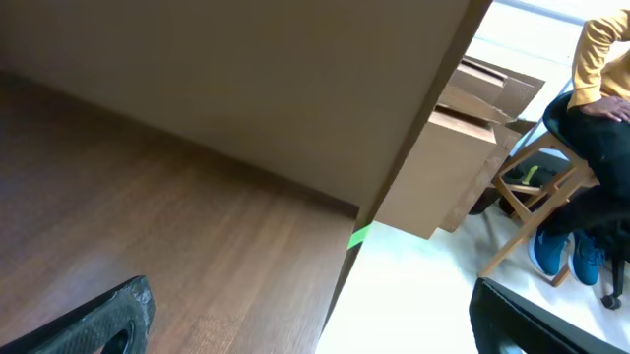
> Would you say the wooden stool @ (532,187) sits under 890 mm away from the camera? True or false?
false
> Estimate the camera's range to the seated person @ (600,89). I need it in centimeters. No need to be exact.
127
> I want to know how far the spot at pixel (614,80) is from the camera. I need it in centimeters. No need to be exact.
125
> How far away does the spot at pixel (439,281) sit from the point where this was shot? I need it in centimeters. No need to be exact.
152
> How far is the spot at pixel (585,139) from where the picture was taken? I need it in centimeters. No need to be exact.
120
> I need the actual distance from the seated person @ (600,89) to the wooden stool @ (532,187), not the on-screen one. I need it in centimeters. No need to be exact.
67
